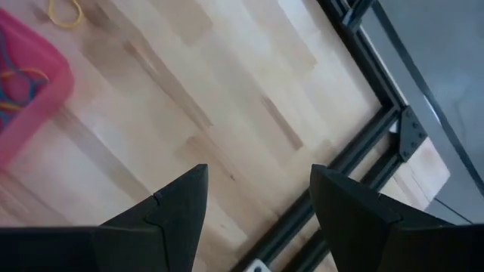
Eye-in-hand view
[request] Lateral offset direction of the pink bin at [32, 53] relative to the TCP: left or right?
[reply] left
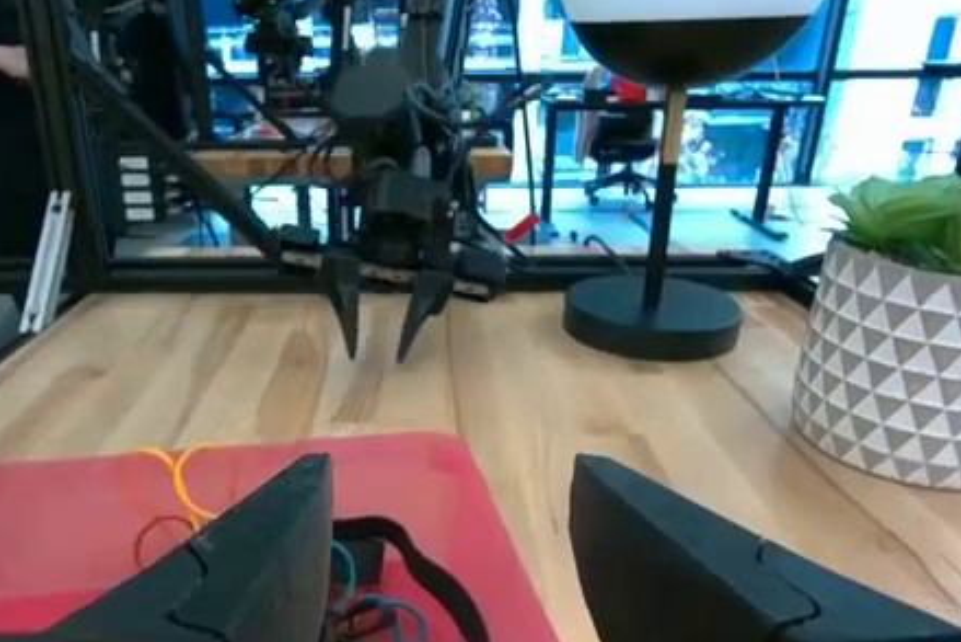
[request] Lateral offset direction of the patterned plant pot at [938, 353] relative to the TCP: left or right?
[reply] right
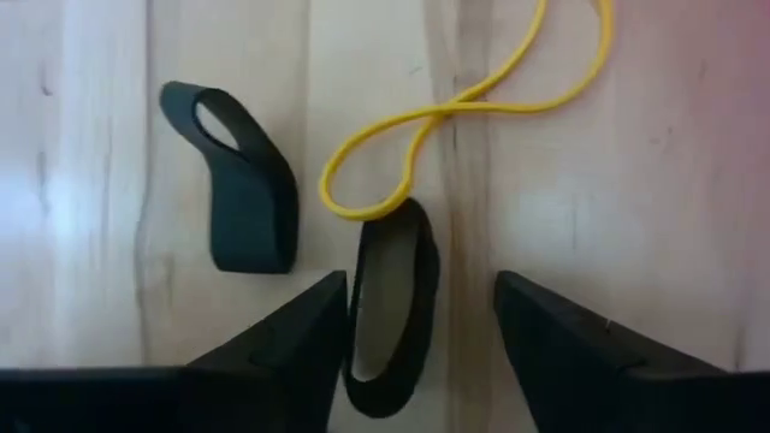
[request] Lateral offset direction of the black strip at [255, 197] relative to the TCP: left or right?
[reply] left
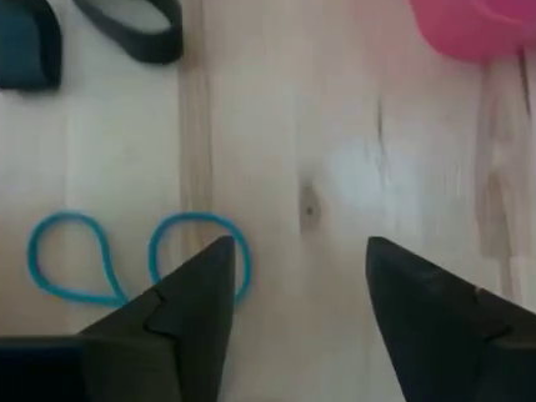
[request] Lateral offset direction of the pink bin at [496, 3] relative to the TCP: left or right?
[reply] right
